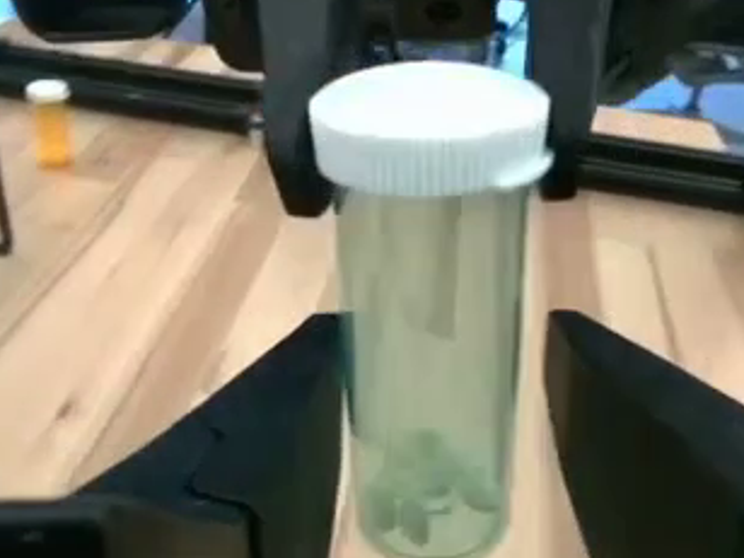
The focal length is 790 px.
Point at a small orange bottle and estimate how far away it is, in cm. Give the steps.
Position in the image: (44, 93)
Edge pixels: (47, 80), (51, 167)
Size in the image = √((51 − 47)² + (167 − 80)²) = 87 px
Physical size ≈ 6.6 cm
Depth = focal length × physical size ÷ size in the image = 790 × 6.6 ÷ 87 = 59.9 cm
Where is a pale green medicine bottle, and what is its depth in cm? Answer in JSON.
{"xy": [426, 129], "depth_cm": 7.8}
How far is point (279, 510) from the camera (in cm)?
6.6
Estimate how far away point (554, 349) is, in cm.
10.2
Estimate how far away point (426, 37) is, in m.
0.155
